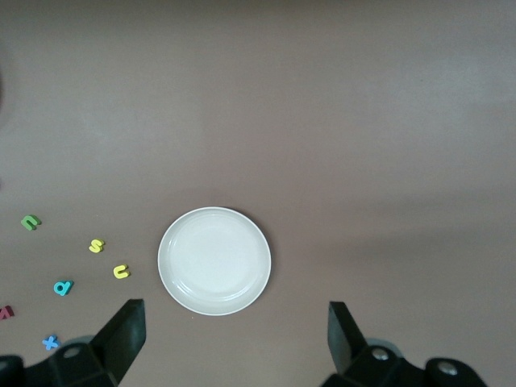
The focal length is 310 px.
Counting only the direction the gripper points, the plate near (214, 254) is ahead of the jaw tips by 389 mm.
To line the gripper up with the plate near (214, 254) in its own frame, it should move 68 mm left and 93 mm down.
